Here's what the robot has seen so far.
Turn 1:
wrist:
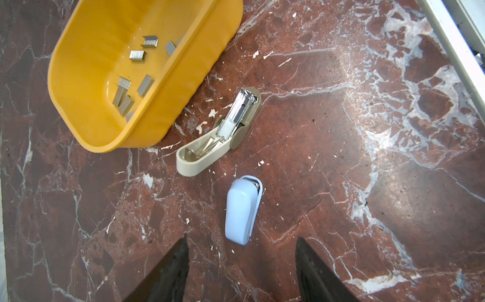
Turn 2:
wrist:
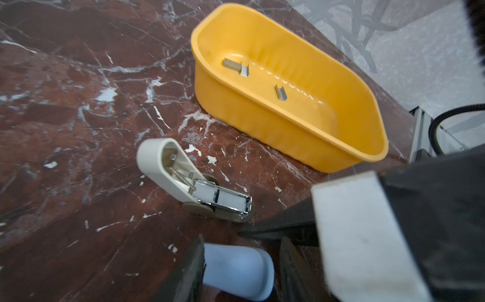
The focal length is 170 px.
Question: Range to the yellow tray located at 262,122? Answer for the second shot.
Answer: Its depth is about 18.0 cm.

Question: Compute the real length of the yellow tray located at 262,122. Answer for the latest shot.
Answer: That's around 23.4 cm.

